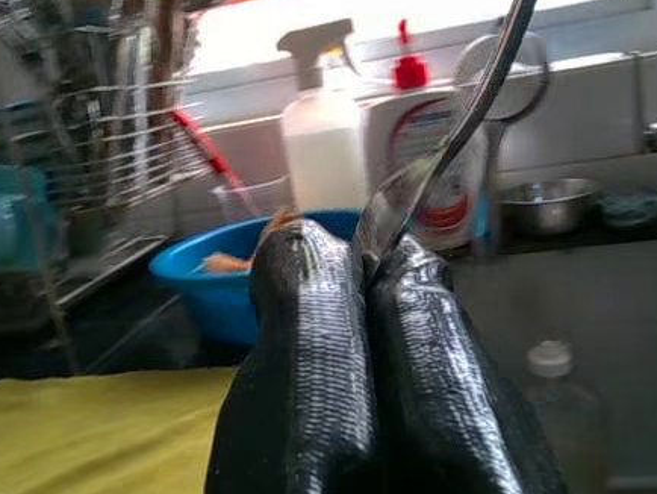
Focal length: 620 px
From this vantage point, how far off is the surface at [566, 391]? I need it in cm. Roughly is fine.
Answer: 45 cm.
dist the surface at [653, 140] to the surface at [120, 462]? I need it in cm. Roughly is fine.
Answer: 43 cm.
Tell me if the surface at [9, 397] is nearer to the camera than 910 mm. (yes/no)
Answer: Yes.
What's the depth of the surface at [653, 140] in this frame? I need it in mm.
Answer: 470 mm.
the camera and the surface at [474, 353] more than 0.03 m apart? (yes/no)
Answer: Yes.
